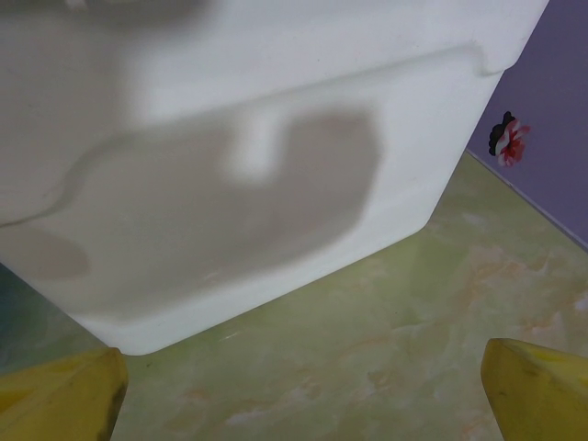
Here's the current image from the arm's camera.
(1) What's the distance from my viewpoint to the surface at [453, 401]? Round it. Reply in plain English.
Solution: Somewhere near 15 cm.
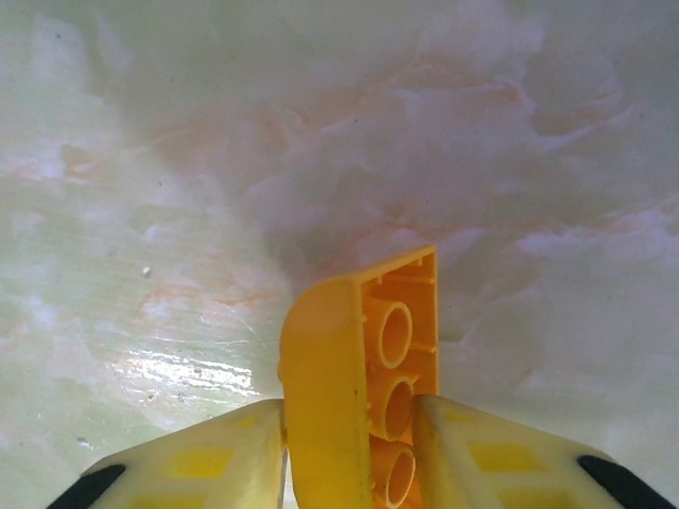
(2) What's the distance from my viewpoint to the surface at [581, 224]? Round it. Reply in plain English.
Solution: Somewhere near 10 cm.
